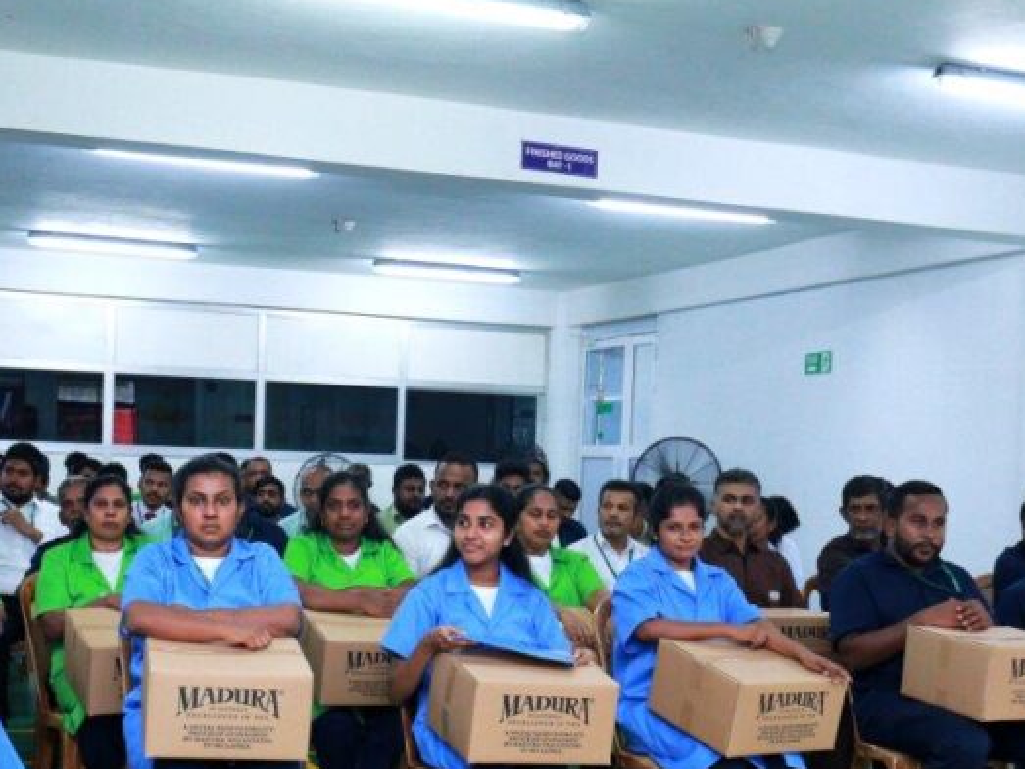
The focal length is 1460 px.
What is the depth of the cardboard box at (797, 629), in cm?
524.6
